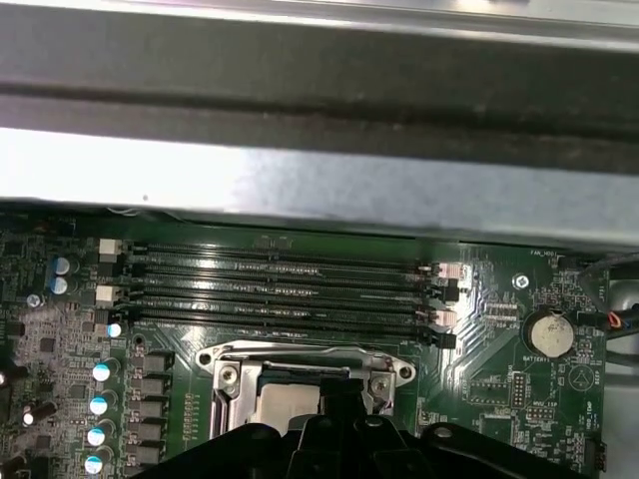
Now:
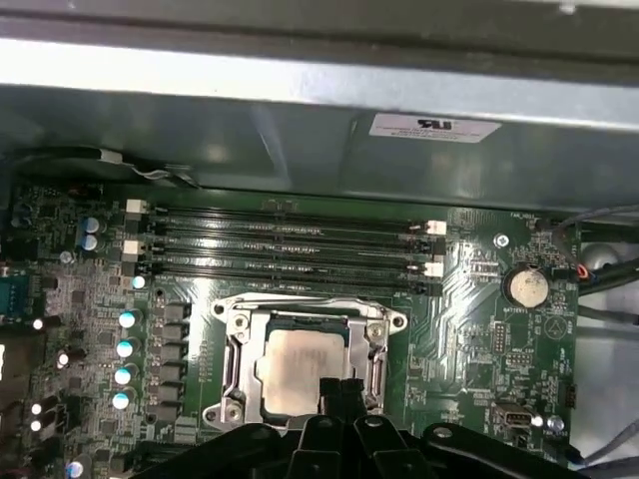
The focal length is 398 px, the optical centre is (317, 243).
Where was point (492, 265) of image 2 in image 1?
[510, 309]
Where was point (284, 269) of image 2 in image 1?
[277, 314]
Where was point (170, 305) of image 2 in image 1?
[150, 355]
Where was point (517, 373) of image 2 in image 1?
[539, 429]
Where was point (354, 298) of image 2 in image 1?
[357, 347]
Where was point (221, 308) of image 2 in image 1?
[207, 358]
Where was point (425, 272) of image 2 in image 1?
[437, 321]
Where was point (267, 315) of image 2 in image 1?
[258, 367]
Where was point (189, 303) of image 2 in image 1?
[171, 352]
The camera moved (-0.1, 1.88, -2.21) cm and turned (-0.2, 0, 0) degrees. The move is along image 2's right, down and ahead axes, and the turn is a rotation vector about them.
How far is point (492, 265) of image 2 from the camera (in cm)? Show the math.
Same point in image 1: (510, 309)
Lens distortion: small
With the camera's turn undone = (510, 309) rotated by (0.2, 0, 0) degrees = (510, 308)
Parallax in y = 308 − 265 = 43 px
Pixels from centre = 308 − 243 = 65 px
Depth = (focal length × move down − pixels from centre × move ahead) ÷ parallax = (398 × 1.88 − 65 × (-2.21)) ÷ 43 = (748.24 − (-143.65)) ÷ 43 = 891.89 ÷ 43 = 20.7 cm
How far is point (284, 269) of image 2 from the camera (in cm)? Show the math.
Same point in image 1: (277, 314)
Lens distortion: small
With the camera's turn undone = (277, 314) rotated by (0.2, 0, 0) degrees = (277, 313)
Parallax in y = 313 − 269 = 44 px
Pixels from centre = 313 − 243 = 70 px
Depth = (focal length × move down − pixels from centre × move ahead) ÷ parallax = (398 × 1.88 − 70 × (-2.21)) ÷ 44 = (748.24 − (-154.7)) ÷ 44 = 902.94 ÷ 44 = 20.5 cm
